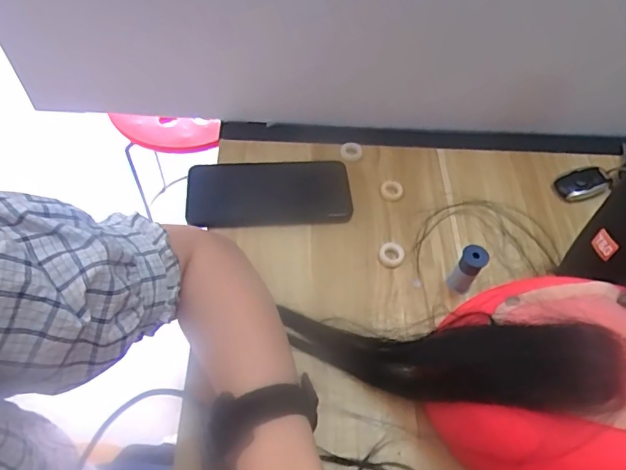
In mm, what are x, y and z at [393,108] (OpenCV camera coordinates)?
(86, -136, 525)

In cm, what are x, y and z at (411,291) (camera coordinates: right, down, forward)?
(9.0, 5.1, 44.7)

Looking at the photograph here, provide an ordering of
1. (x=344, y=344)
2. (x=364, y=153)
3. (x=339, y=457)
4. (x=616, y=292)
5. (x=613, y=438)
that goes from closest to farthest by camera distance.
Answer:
(x=613, y=438), (x=616, y=292), (x=339, y=457), (x=344, y=344), (x=364, y=153)

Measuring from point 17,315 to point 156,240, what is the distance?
113 millimetres

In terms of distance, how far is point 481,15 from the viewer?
1.333 feet

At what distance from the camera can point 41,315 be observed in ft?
0.807

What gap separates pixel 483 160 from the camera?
549 mm

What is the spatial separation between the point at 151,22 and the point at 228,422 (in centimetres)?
31.0

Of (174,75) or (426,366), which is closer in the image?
(426,366)

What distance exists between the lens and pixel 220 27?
1.262 ft

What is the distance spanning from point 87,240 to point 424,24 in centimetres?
30.0

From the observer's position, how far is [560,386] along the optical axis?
11.45 inches

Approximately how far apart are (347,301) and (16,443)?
0.263 m

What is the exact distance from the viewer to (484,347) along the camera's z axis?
321 millimetres

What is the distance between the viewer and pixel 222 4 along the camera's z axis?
1.135ft

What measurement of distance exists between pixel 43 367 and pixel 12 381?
3.6 centimetres

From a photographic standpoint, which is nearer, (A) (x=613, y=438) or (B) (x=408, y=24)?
(A) (x=613, y=438)

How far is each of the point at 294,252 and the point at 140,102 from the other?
0.801 ft

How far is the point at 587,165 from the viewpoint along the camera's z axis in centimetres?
53.0

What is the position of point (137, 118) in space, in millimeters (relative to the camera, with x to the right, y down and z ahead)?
(-356, -236, 996)

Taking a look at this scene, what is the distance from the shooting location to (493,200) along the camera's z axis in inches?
20.33

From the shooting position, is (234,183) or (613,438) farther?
(234,183)

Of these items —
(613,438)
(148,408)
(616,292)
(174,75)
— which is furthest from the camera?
(148,408)
